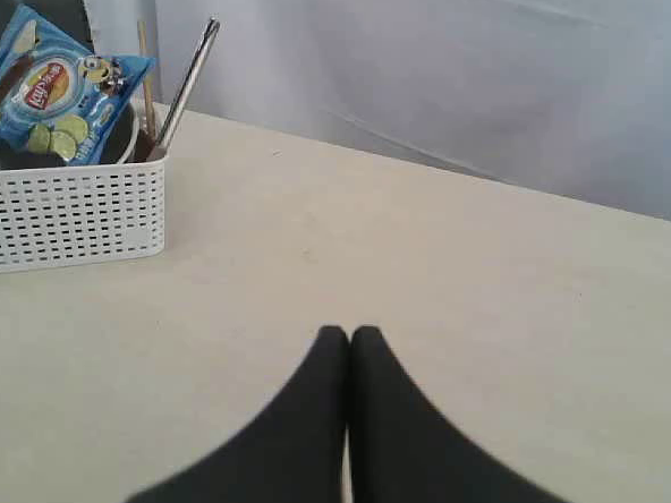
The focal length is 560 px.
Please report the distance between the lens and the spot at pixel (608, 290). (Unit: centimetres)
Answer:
49.6 cm
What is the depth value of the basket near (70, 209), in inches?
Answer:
17.1 in
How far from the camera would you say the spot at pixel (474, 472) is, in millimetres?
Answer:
66 mm
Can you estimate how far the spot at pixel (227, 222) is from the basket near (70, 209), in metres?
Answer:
0.150 m
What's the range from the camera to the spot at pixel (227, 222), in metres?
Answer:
0.547 m
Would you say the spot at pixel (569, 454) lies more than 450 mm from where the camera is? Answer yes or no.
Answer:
no
